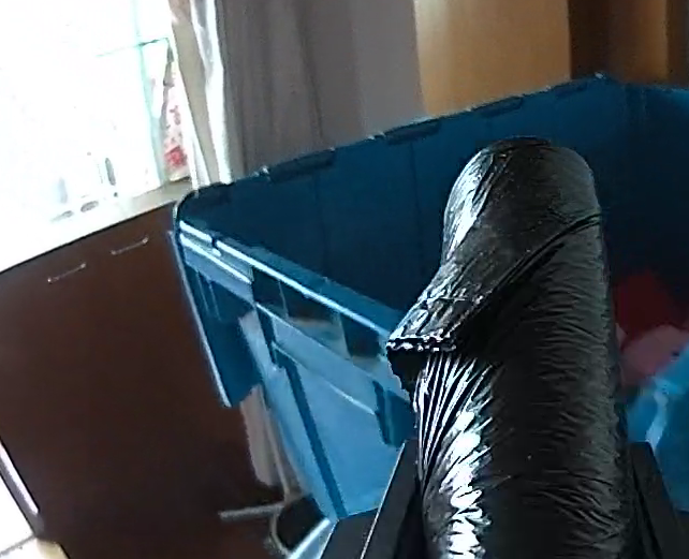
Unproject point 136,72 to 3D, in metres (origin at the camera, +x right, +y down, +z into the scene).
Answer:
(-0.570, -0.527, 1.629)

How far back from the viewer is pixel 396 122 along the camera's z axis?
143.3 centimetres

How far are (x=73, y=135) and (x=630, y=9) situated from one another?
53.48 inches

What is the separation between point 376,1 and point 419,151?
898 mm

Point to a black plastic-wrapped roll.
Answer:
[532, 468]

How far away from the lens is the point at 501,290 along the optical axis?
0.341 feet

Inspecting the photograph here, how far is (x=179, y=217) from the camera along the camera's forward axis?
1.610 ft

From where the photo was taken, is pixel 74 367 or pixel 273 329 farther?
pixel 74 367

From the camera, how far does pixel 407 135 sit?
58.6 cm

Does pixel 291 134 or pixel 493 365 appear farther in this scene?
pixel 291 134

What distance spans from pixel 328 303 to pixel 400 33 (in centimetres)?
113.3

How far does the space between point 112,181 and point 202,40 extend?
559 mm

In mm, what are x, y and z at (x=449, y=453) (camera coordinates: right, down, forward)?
(14, 25, 92)

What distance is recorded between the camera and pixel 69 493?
1.575m

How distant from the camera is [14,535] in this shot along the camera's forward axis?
172.2 cm

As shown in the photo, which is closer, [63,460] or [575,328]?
[575,328]

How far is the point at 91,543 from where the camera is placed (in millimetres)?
1640

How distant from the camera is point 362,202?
1.874ft
